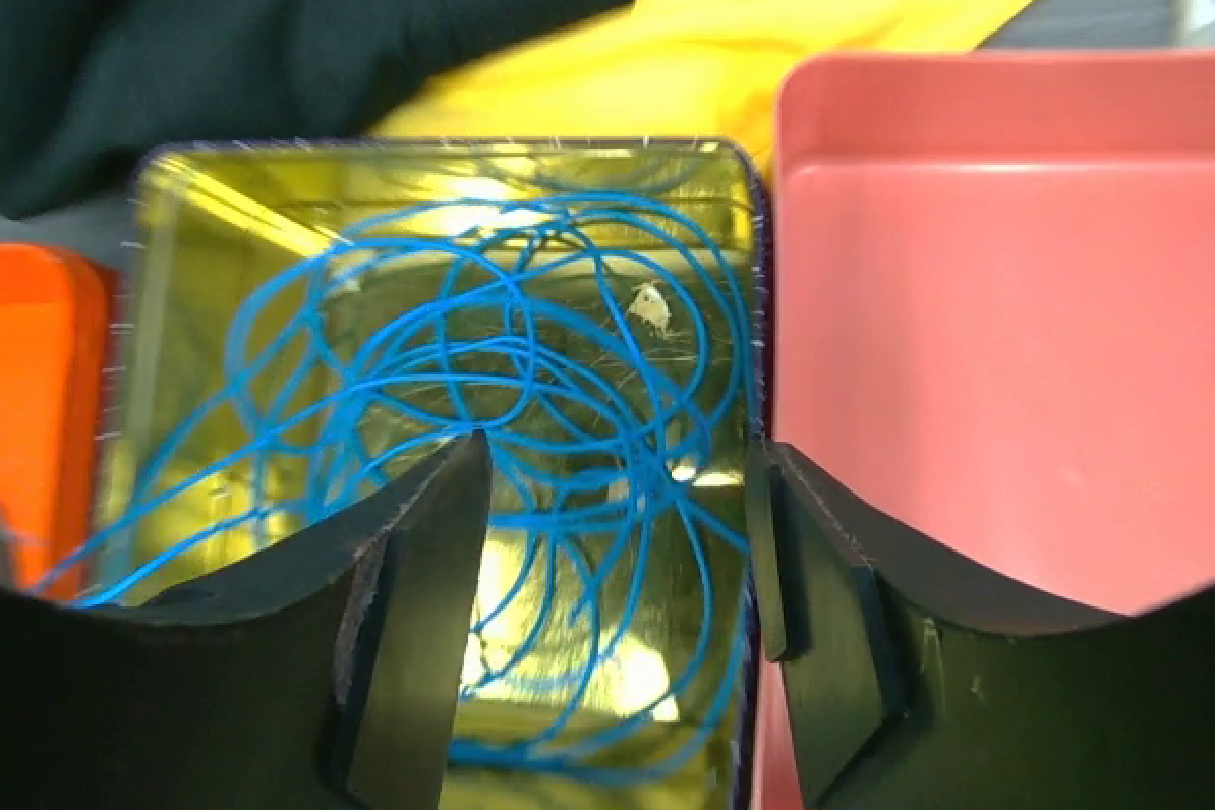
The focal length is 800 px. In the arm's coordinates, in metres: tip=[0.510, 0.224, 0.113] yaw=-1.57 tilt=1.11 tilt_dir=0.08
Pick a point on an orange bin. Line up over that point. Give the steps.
Orange bin: at (31, 403)
Spot straight below the gripper: (669, 496)
Gap right in the picture: about -0.224 m
Gap up in the picture: about 0.032 m
Picture right, in the arm's axes = (cos(yaw), sin(yaw)) = (cos(-1.57), sin(-1.57)) = (0.001, -1.000)
Picture up, in the arm's axes = (-sin(yaw), cos(yaw)) = (1.000, 0.001)
Move = gap right * picture right + gap up * picture up = -0.224 * (0.001, -1.000) + 0.032 * (1.000, 0.001) = (0.032, 0.224) m
Target = tip + move = (0.510, 0.224) + (0.032, 0.224) = (0.542, 0.448) m
Distance to move = sqrt(0.032^2 + 0.224^2) = 0.226 m
Lined up before moving (within 0.02 m)? 0.226 >= 0.02, so no
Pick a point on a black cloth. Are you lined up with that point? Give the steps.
Black cloth: at (157, 11)
Spot straight below the gripper: (669, 496)
Gap right in the picture: about -0.138 m
Gap up in the picture: about 0.130 m
Picture right, in the arm's axes = (cos(yaw), sin(yaw)) = (cos(-1.57), sin(-1.57)) = (0.001, -1.000)
Picture up, in the arm's axes = (-sin(yaw), cos(yaw)) = (1.000, 0.001)
Move = gap right * picture right + gap up * picture up = -0.138 * (0.001, -1.000) + 0.130 * (1.000, 0.001) = (0.130, 0.138) m
Target = tip + move = (0.510, 0.224) + (0.130, 0.138) = (0.640, 0.362) m
Distance to move = sqrt(0.130^2 + 0.138^2) = 0.190 m
Lined up (within 0.02 m)? 0.190 >= 0.02, so no
